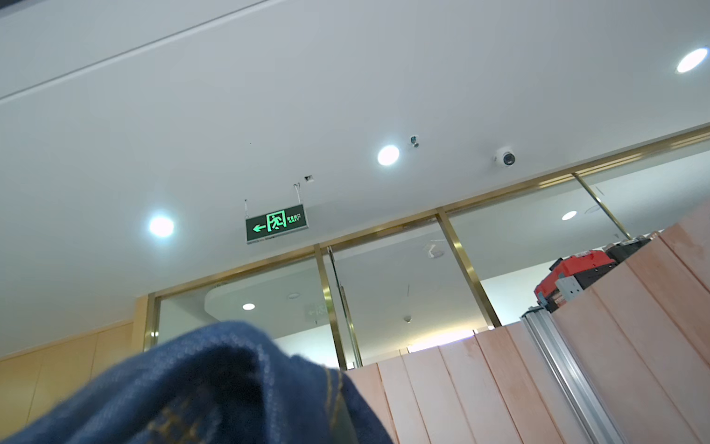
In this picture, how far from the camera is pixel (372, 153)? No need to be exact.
195 cm
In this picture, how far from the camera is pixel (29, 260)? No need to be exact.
176 cm
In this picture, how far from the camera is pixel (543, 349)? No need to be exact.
59 cm
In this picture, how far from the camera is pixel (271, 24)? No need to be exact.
139 cm
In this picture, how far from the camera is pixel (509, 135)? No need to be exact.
216 cm
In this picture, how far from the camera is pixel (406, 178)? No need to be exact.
216 cm
